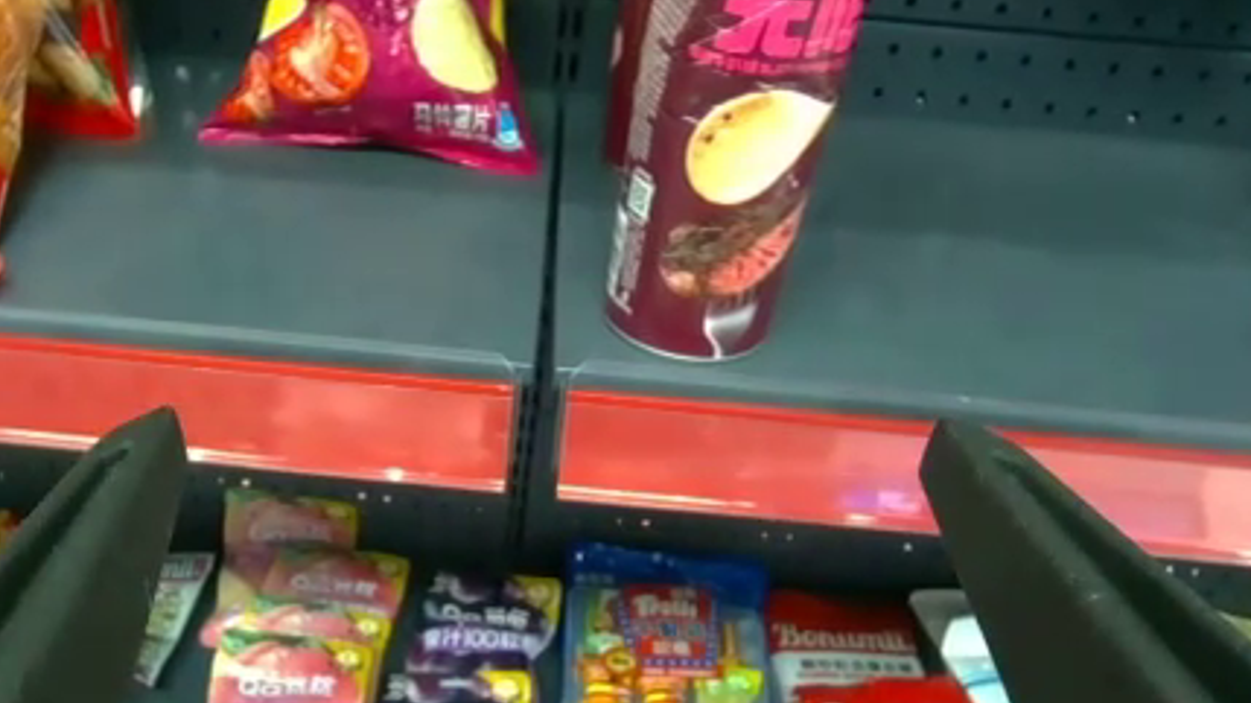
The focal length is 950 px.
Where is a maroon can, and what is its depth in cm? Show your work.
Pixel: (727, 150)
Opposite edges: (627, 131), (817, 159)
Apparent size = √((817 - 627)² + (159 - 131)²) = 192 px
Actual size ≈ 6.3 cm
Distance = focal length × actual size / apparent size = 950 × 6.3 / 192 = 31.2 cm
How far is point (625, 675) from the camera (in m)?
0.689
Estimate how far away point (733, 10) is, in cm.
27.2
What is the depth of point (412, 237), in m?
0.405
